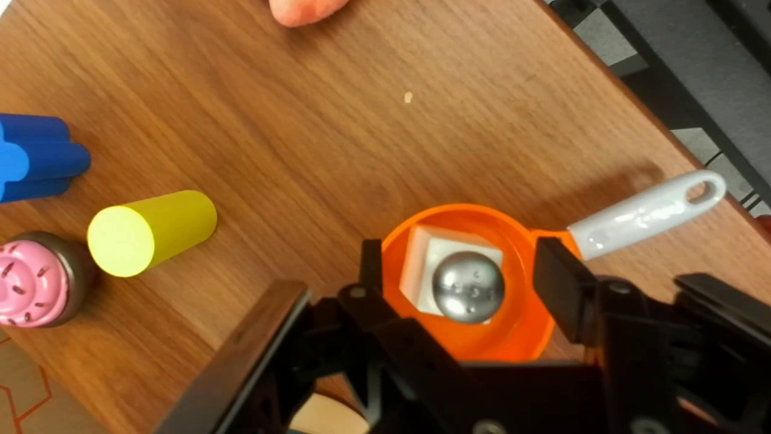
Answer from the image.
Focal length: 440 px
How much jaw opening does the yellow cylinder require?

0.029 m

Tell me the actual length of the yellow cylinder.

0.062 m

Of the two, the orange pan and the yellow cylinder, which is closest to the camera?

the yellow cylinder

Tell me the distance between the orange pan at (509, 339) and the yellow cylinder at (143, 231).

0.180 m

